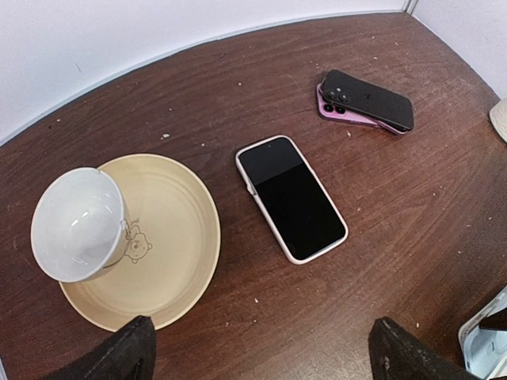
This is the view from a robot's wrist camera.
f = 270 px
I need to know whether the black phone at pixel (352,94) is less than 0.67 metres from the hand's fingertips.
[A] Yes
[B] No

A

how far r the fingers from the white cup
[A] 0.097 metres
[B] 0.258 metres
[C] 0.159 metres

B

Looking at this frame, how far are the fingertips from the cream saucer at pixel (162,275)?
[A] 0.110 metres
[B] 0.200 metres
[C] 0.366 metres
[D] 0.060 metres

B

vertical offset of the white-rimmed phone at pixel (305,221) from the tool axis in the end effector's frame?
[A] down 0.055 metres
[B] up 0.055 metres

A

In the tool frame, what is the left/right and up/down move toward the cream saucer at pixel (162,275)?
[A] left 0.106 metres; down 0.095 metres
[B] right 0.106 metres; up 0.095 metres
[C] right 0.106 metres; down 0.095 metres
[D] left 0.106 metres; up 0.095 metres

A

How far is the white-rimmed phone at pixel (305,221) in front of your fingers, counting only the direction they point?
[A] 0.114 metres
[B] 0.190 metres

B

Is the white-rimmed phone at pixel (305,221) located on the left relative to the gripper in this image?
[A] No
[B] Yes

A

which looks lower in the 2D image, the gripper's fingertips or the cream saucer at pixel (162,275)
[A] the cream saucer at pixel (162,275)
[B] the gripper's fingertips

B

